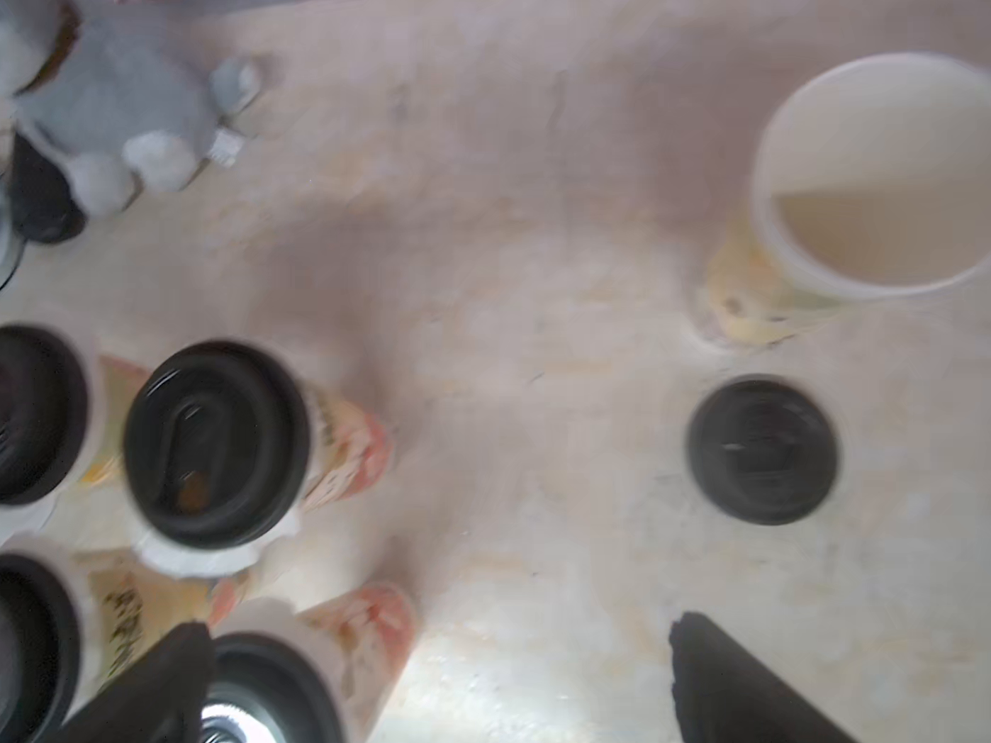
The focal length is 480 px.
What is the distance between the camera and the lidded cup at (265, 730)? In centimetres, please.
18.5 cm.
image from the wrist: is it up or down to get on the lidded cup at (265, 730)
Down.
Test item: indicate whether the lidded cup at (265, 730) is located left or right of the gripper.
Left.
